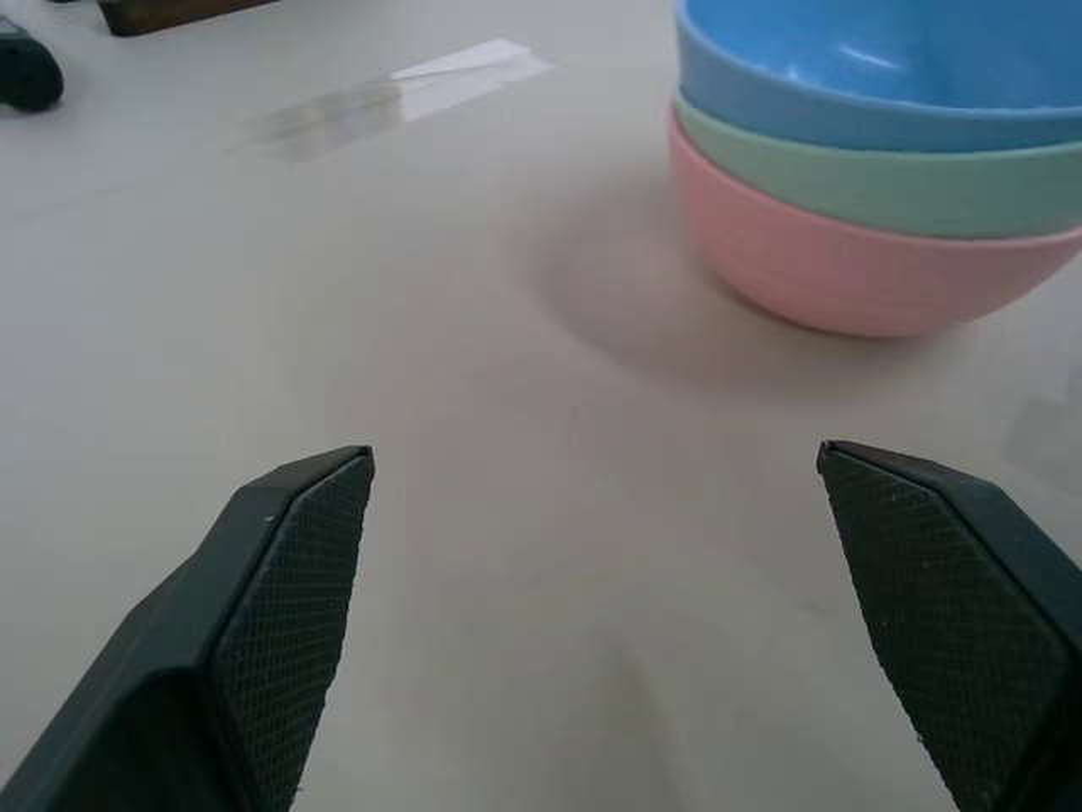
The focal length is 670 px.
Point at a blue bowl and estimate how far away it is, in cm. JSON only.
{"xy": [857, 75], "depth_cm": 25.5}
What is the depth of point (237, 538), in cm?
6.8
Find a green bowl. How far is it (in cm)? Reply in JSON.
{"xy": [1008, 193], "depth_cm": 15.6}
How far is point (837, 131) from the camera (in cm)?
16.1
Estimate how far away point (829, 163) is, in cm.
16.5
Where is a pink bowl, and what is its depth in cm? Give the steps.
Position in the image: (829, 274)
Endpoints: (684, 206), (1020, 297)
Size in pixels = √((1020 - 684)² + (297 - 206)²) = 348 px
Real size ≈ 9.9 cm
Depth = focal length · real size / size in pixels = 670 · 9.9 / 348 = 19.1 cm
